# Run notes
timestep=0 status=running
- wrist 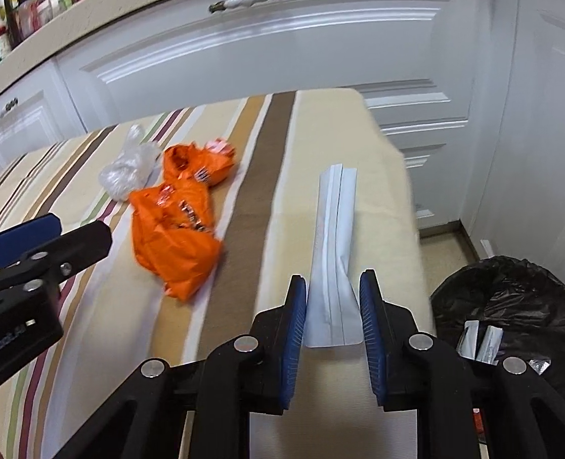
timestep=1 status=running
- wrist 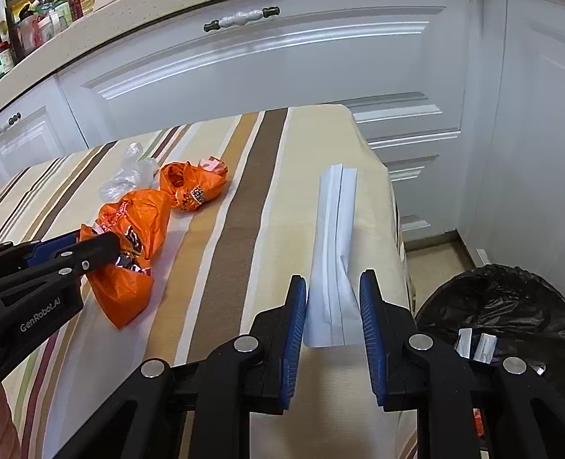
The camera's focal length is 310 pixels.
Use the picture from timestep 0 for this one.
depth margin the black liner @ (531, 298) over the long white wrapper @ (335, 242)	0.22 m.
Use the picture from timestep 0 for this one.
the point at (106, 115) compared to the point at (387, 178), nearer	The point at (387, 178).
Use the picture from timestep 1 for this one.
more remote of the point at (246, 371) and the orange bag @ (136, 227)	The orange bag @ (136, 227).
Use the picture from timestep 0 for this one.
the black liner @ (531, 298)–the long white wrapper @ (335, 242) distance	0.42 m.
